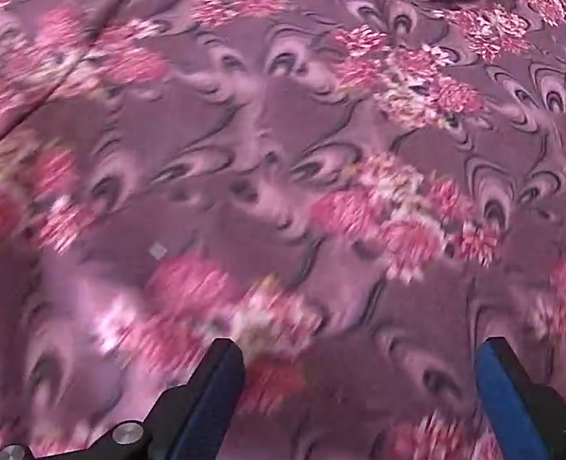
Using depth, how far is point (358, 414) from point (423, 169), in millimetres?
96 millimetres
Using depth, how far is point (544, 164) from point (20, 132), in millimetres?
220 millimetres
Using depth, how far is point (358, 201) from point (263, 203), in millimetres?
34 millimetres
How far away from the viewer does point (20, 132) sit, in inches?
5.4 inches
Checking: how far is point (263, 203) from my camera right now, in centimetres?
15.1 centimetres
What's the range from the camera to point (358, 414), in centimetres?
12.0 centimetres
